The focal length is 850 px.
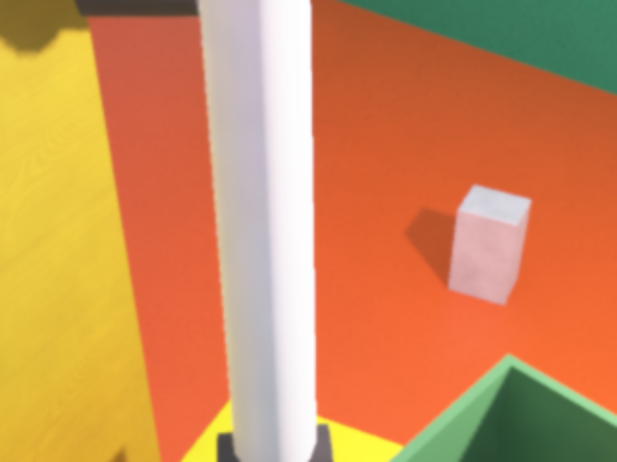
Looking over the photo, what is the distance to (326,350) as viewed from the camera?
2.02 meters

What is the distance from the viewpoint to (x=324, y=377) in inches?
76.36

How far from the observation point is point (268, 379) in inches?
21.91

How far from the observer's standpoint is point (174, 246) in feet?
7.75

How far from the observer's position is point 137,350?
93.7 centimetres

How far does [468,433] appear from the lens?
0.66 metres

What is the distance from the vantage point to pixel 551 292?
2185mm
